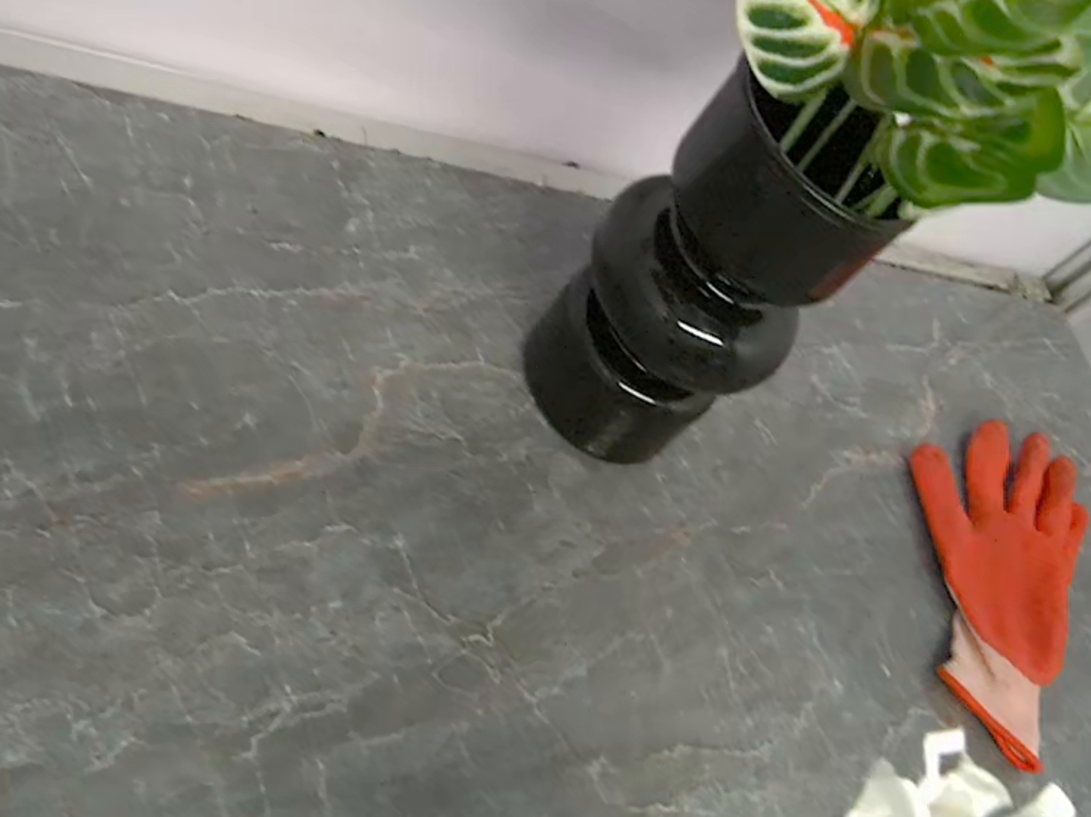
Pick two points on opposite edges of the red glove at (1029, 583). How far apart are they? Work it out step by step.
True size: about 14.9 cm
Endpoints: (978, 429), (1059, 672)
Apparent size = sqrt((1059 - 978)^2 + (672 - 429)^2) = 256 px
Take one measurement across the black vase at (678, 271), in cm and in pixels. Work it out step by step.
True size: about 9.7 cm
Endpoints: (609, 208), (780, 365)
Apparent size = sqrt((780 - 609)^2 + (365 - 208)^2) = 232 px
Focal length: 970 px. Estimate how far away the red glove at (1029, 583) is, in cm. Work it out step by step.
Depth = focal length * true size / apparent size = 970 * 14.9 / 256 = 56.5 cm
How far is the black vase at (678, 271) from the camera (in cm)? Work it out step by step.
Depth = focal length * true size / apparent size = 970 * 9.7 / 232 = 40.6 cm
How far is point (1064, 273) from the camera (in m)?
0.82
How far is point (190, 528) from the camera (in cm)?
37.1
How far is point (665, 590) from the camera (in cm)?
46.5
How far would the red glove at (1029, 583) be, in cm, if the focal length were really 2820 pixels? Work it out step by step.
Depth = focal length * true size / apparent size = 2820 * 14.9 / 256 = 164.1 cm
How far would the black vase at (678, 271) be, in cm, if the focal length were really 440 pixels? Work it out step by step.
Depth = focal length * true size / apparent size = 440 * 9.7 / 232 = 18.4 cm
